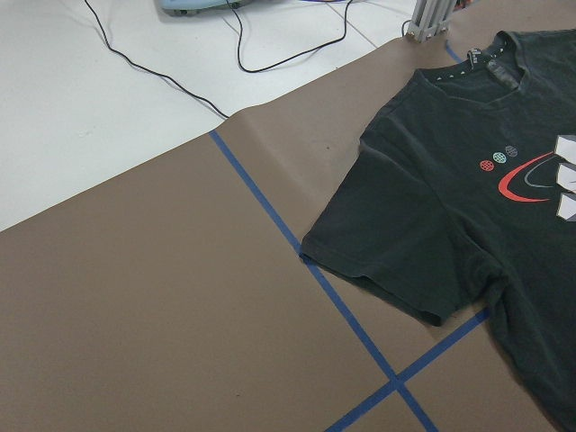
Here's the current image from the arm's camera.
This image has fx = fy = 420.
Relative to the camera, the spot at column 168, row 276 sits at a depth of 48.8cm.
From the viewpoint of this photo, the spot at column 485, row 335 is 45.8cm away.
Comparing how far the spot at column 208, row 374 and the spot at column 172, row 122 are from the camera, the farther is the spot at column 172, row 122.
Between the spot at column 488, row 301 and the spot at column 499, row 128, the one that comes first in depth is the spot at column 488, row 301.
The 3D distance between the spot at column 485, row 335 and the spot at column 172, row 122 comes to 58.3cm.
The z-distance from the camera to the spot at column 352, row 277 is 48.9cm.
